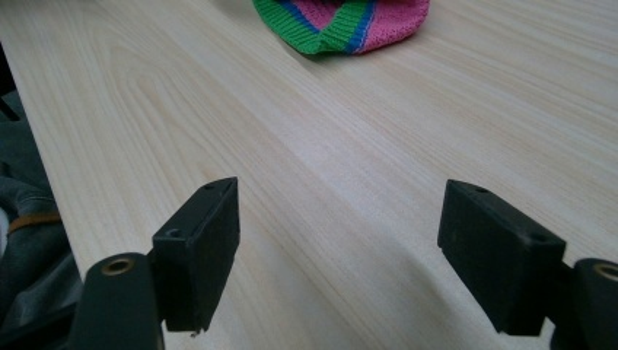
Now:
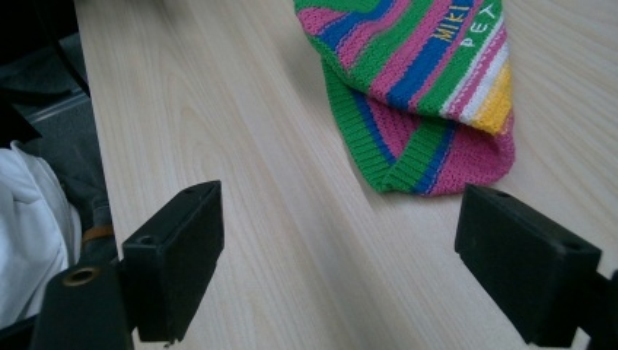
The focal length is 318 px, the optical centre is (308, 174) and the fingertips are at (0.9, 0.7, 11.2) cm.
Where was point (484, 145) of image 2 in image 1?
[403, 5]
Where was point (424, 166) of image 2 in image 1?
[353, 27]
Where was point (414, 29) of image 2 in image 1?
out of view
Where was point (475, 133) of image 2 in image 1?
[394, 2]
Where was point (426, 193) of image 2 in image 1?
[360, 46]
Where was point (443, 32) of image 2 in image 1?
out of view
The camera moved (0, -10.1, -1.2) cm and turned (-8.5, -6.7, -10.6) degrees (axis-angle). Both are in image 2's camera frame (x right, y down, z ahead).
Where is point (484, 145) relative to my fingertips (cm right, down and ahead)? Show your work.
Same point in image 1: (403, 5)
Lens distortion: small
Corrected for the turn = (403, 5) rotated by (8.5, 6.7, 10.6) degrees = (496, -44)
Shift in y = -44 − 145 = -189 px
Pixels from centre = -44 − 174 = -218 px
Depth = (focal length × move down − pixels from centre × move ahead) / shift = (318 × (-10.1) − (-218) × (-1.2)) / (-189) = (-3211.8 − 261.6) / (-189) = -3473.4 / (-189) = 18.4 cm
Right of the camera = (x − centre x) × depth / focal length = (484 − 308) × 18.4 / 318 = 10.2 cm
Down from the camera = (y − centre y) × depth / focal length = (145 − 174) × 18.4 / 318 = -1.7 cm
From the fingertips = (right, down, depth) − fingertips = (10.2, -1.7, 18.4) − (0.9, 0.7, 11.2) = (9.3, -2.4, 7.2) cm
Between the fingers? no
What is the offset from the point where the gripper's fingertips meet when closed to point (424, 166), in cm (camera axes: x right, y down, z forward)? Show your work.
Same point in image 1: (353, 27)
Lens distortion: small
Corrected for the turn = (353, 27) rotated by (8.5, 6.7, 10.6) degrees = (432, -24)
Shift in y = -24 − 166 = -190 px
Pixels from centre = -24 − 174 = -198 px
Depth = (focal length × move down − pixels from centre × move ahead) / shift = (318 × (-10.1) − (-198) × (-1.2)) / (-190) = (-3211.8 − 237.6) / (-190) = -3449.4 / (-190) = 18.2 cm
Right of the camera = (x − centre x) × depth / focal length = (424 − 308) × 18.2 / 318 = 6.6 cm
Down from the camera = (y − centre y) × depth / focal length = (166 − 174) × 18.2 / 318 = -0.5 cm
From the fingertips = (right, down, depth) − fingertips = (6.6, -0.5, 18.2) − (0.9, 0.7, 11.2) = (5.7, -1.2, 7.0) cm
Between the fingers? no
